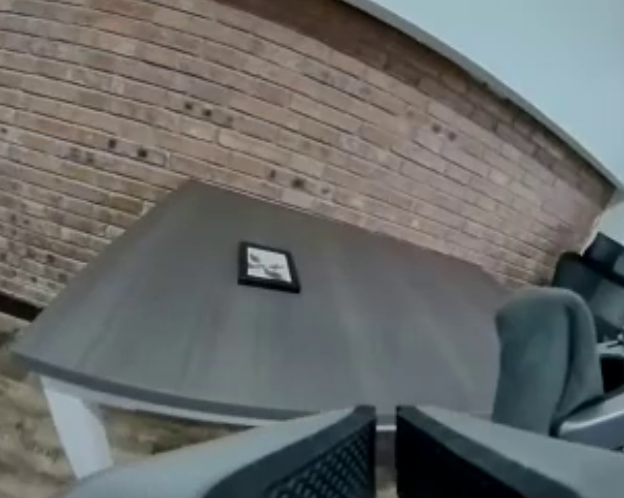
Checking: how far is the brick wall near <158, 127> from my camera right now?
~97.0 cm.
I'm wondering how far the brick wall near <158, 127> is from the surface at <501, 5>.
~115.9 cm.
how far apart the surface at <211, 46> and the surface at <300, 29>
~27.5 cm.
